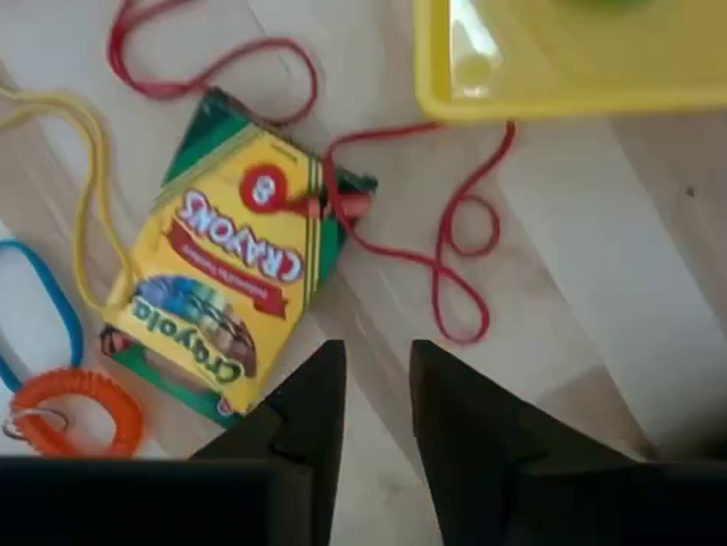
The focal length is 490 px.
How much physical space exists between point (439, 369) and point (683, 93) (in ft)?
0.32

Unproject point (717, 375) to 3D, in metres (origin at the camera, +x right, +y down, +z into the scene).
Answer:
(0.136, 0.040, 0.197)

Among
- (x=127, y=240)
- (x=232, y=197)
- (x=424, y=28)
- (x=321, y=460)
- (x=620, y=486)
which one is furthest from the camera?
(x=127, y=240)

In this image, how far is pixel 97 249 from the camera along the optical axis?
0.639ft

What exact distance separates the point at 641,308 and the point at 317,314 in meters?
0.12

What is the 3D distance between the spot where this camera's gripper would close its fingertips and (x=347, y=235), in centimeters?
7.6

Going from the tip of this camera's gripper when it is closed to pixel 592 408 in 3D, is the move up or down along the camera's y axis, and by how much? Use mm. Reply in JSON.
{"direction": "down", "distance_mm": 35}

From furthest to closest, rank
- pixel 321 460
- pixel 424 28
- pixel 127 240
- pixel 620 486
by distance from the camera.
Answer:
pixel 127 240
pixel 424 28
pixel 321 460
pixel 620 486

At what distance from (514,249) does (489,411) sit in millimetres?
130

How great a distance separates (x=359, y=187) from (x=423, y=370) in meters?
0.10

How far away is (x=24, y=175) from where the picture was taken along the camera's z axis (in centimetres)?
19.0

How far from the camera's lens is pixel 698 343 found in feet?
0.64

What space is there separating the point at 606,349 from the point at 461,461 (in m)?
0.14

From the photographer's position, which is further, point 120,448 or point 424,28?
point 120,448

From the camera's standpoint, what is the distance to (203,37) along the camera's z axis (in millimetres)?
181

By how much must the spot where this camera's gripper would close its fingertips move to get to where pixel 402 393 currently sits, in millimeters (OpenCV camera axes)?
(12, 30, 92)

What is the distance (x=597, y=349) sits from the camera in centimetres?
19.7

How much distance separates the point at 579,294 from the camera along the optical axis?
19.4 centimetres

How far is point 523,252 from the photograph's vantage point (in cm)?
19.2

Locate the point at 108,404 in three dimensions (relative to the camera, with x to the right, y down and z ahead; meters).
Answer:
(-0.107, 0.055, 0.198)

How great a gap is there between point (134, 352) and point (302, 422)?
0.512 ft

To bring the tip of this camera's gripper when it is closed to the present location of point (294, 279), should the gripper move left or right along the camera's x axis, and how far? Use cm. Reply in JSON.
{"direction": "left", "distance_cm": 2.8}

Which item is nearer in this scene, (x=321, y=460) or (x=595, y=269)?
(x=321, y=460)

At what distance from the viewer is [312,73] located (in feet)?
0.60

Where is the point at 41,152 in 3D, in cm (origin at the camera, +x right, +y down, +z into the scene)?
(-13.0, -4.9, 18.9)

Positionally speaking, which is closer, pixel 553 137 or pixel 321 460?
pixel 321 460

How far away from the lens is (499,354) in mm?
198
